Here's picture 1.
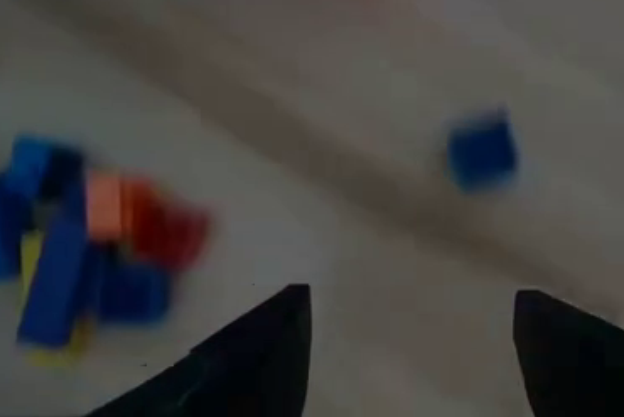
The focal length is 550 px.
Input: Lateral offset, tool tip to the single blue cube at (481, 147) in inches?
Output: right: 2.0
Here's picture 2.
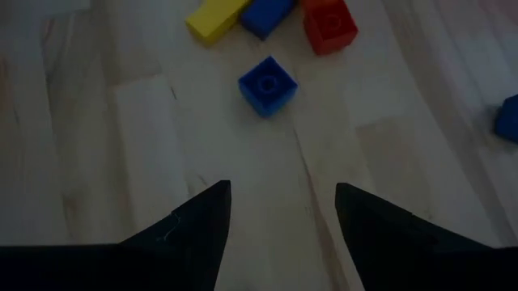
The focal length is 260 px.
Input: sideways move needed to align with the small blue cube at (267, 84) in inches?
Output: left: 0.2
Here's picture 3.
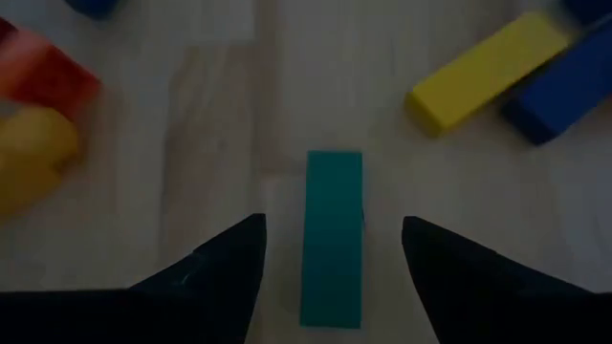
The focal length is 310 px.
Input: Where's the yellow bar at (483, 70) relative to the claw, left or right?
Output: right
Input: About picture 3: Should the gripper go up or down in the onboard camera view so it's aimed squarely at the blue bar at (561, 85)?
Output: up
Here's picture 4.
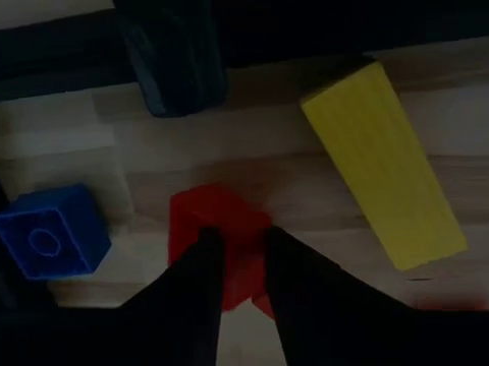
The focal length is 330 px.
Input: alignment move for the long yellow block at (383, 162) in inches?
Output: right: 1.6, up: 1.1
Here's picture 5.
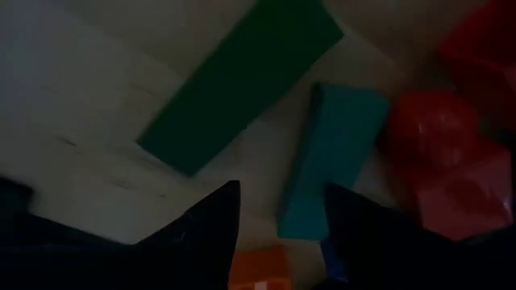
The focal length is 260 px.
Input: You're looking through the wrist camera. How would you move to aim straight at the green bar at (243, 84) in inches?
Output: left: 0.6, up: 1.7
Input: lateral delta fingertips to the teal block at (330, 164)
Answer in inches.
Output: right: 0.7
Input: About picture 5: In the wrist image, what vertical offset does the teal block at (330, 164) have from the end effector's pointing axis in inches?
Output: up: 0.4
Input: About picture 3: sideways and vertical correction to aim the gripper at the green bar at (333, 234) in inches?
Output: left: 0.0, down: 0.4
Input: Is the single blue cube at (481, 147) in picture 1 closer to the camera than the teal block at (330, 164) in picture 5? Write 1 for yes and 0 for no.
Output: 0
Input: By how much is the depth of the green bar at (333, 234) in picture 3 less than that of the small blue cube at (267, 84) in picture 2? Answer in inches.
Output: 2.9
